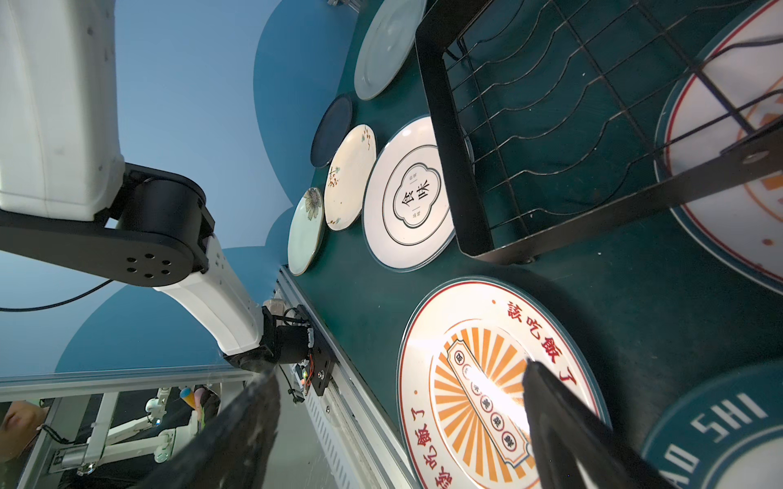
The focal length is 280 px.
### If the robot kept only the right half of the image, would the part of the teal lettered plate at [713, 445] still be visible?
yes

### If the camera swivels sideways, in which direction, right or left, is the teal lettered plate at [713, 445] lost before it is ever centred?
left

